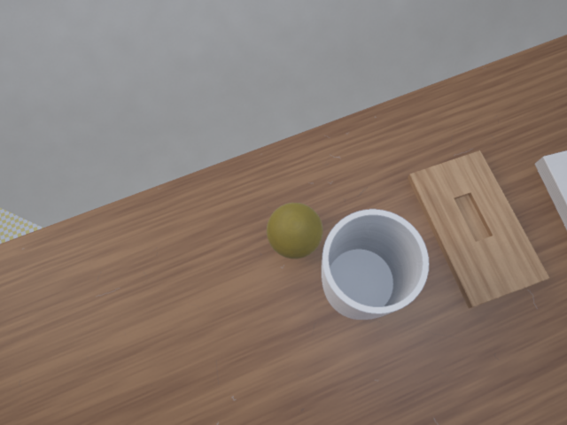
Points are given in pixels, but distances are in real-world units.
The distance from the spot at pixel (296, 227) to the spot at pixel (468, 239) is 5.0 inches.
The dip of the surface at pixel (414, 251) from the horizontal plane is 90°.
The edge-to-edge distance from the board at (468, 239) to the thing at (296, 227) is 3.1 inches.
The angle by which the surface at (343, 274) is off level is 0°.
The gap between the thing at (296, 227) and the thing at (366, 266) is 0.4 inches.
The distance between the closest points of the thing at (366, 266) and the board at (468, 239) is 1.5 inches.
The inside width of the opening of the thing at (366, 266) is 2.0 inches.
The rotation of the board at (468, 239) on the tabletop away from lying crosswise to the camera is 72°.
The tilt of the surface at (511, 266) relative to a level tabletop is 0°.
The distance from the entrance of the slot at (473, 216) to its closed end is 0.2 inches.
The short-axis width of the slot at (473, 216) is 0.6 inches.
